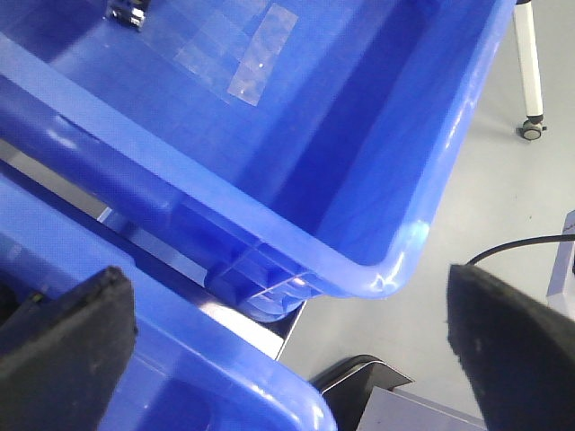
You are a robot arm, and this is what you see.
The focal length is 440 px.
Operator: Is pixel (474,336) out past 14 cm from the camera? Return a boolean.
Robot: false
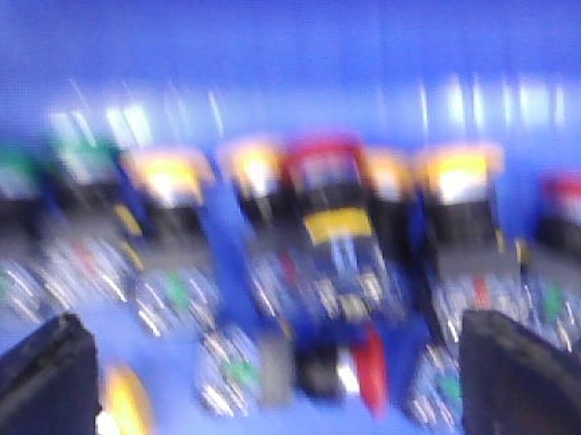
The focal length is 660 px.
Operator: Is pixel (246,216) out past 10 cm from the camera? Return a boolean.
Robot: true
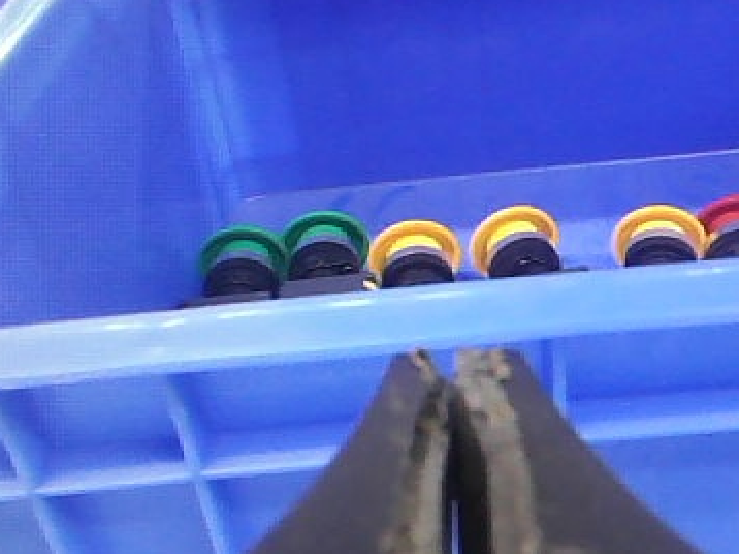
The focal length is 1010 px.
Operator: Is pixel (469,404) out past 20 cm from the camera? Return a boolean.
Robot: false
